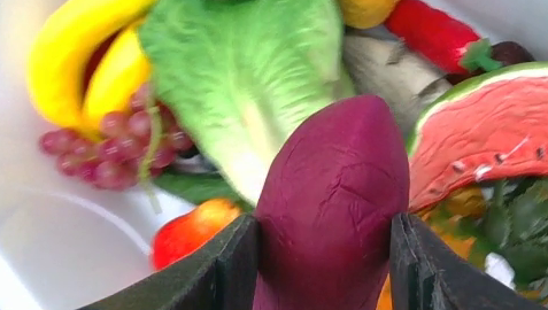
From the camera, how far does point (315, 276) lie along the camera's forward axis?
13.5 centimetres

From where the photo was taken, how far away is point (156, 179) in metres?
0.398

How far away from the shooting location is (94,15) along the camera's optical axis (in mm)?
359

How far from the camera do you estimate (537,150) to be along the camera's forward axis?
0.232 meters

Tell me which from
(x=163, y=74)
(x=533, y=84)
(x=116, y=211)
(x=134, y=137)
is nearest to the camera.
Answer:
(x=533, y=84)

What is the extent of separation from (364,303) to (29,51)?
0.339 meters

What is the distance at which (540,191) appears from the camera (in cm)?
23.3

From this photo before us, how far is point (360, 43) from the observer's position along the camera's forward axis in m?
0.330

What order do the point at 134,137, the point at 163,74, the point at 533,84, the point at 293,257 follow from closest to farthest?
the point at 293,257, the point at 533,84, the point at 163,74, the point at 134,137

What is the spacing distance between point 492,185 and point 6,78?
0.344 m

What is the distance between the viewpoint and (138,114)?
0.342 metres

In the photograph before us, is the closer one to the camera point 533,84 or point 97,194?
point 533,84

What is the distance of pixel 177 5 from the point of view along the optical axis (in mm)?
315

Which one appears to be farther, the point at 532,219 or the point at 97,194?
the point at 97,194

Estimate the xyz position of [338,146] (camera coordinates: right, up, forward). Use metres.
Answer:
(0.018, 0.002, 0.137)

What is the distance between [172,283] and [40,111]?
35.8 cm

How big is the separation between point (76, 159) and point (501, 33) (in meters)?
0.312

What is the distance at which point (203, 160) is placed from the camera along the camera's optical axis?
0.383m

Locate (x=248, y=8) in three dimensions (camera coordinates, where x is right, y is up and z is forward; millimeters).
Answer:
(-13, 83, 290)

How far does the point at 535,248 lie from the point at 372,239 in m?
0.138

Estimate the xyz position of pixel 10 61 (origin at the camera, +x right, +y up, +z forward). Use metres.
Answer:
(-0.184, 0.066, 0.388)

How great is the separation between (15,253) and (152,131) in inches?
4.10
